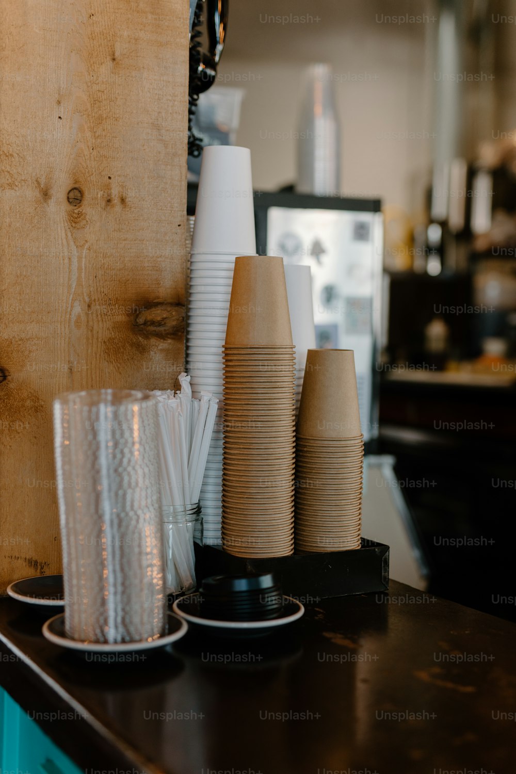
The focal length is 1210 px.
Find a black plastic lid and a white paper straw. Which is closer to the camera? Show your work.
Black plastic lid: pixel (238, 583), depth ≈ 132.0 cm
White paper straw: pixel (204, 450), depth ≈ 148.6 cm
Depths: 132.0 < 148.6
Answer: black plastic lid
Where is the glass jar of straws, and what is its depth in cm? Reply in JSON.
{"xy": [181, 545], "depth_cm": 146.2}
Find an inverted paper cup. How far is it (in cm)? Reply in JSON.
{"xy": [224, 202], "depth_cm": 156.0}
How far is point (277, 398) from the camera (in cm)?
145.3
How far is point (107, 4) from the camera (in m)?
1.527
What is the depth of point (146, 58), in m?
1.556
